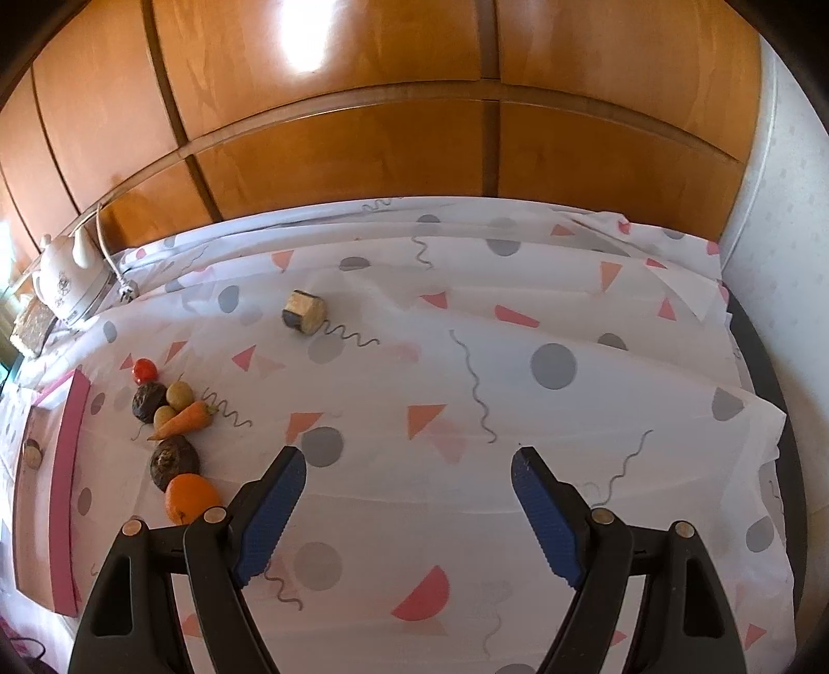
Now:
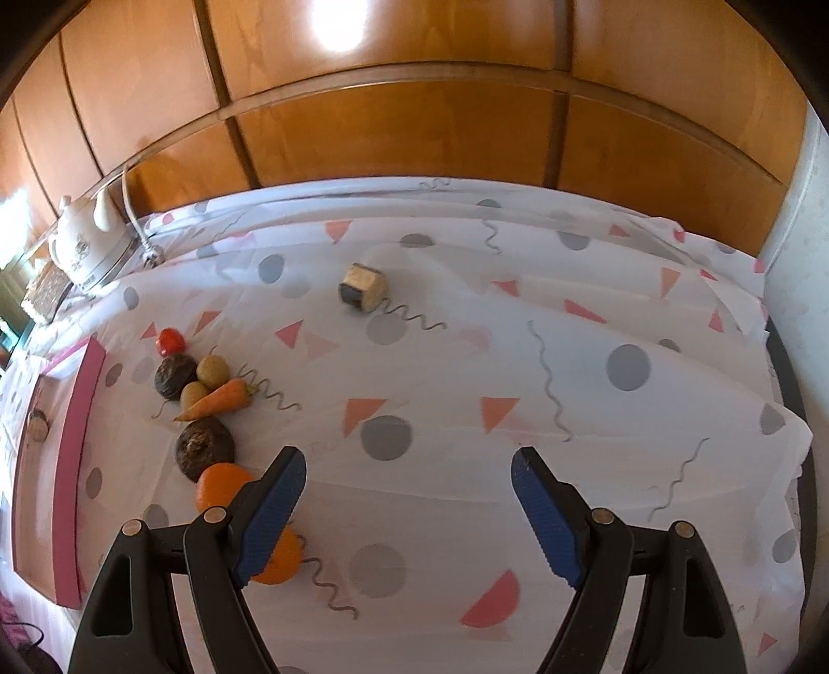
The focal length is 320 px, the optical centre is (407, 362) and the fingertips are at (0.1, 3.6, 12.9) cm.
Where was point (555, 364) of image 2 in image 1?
[480, 370]
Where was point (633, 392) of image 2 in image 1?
[561, 390]
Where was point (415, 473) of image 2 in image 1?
[347, 477]
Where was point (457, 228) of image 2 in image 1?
[389, 248]
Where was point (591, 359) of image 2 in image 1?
[516, 361]
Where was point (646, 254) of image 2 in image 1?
[585, 251]
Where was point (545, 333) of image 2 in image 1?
[468, 340]
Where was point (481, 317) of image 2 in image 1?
[410, 331]
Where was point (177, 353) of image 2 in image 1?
[150, 381]
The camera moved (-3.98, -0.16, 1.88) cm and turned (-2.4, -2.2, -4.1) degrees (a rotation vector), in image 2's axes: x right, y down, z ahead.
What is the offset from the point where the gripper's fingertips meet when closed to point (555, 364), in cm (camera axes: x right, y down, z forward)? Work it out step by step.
Match in image 1: (480, 370)
Lens distortion: too large to triangulate
Depth ≈ 19.9 cm
Right of the camera ≈ 9.9 cm
Down from the camera ≈ 0.2 cm
From the fingertips = (right, down, depth) − fingertips = (9.9, 0.2, 19.9) − (0.1, 3.6, 12.9) = (9.8, -3.4, 7.0) cm
Between the fingers? no
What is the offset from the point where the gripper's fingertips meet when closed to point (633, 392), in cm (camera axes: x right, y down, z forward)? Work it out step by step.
Match in image 1: (561, 390)
Lens distortion: too large to triangulate
Depth ≈ 16.9 cm
Right of the camera ≈ 14.7 cm
Down from the camera ≈ 2.0 cm
From the fingertips = (right, down, depth) − fingertips = (14.7, 2.0, 16.9) − (0.1, 3.6, 12.9) = (14.6, -1.6, 4.0) cm
Between the fingers? no
